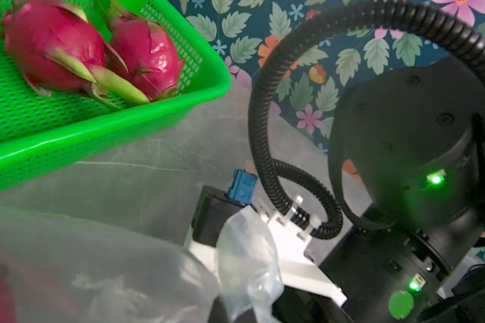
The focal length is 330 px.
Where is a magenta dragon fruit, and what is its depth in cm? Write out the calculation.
Position in the image: (56, 45)
Edge pixels: (32, 87), (101, 36)
Size in the image = √((101 − 32)² + (87 − 36)²) = 86 px
Real size ≈ 9.2 cm
Distance = focal length × real size ÷ size in the image = 330 × 9.2 ÷ 86 = 35.3 cm
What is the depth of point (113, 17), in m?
0.454
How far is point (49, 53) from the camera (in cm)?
34.2
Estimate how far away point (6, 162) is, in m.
0.219
